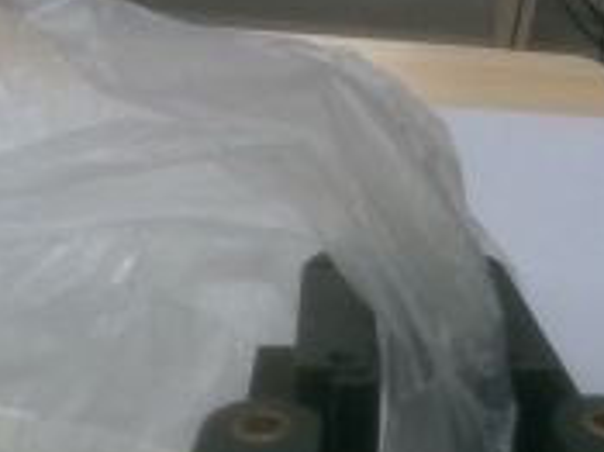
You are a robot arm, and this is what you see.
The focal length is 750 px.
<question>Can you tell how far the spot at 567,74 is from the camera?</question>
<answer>42.2 cm</answer>
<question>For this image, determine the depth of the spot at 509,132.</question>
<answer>34.0 cm</answer>
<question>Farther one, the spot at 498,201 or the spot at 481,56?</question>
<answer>The spot at 481,56</answer>
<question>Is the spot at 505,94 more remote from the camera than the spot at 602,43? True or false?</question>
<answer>False</answer>
